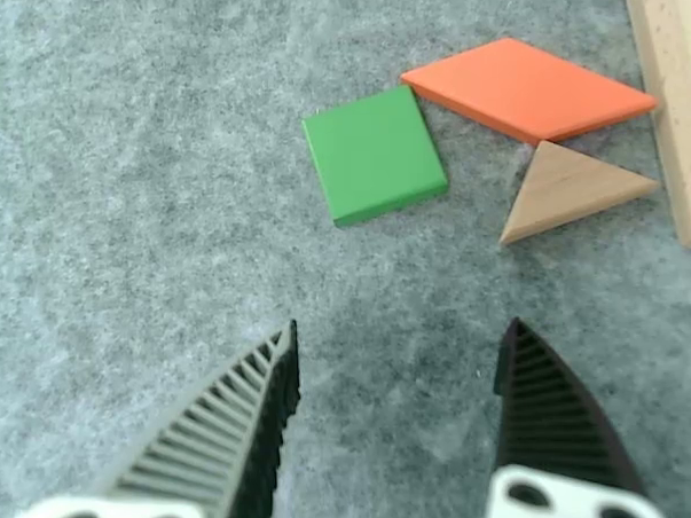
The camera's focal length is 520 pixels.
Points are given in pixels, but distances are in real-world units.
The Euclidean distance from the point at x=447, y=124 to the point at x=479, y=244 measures 3.7 centimeters.
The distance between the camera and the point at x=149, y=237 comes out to 14.9 centimeters.
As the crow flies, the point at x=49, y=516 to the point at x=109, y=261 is 9.0 centimeters.
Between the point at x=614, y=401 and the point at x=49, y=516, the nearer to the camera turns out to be the point at x=49, y=516.
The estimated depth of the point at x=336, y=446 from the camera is 13.3 centimeters.
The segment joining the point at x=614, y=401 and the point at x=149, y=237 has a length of 13.1 centimeters.
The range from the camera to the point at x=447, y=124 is 15.0 centimeters.
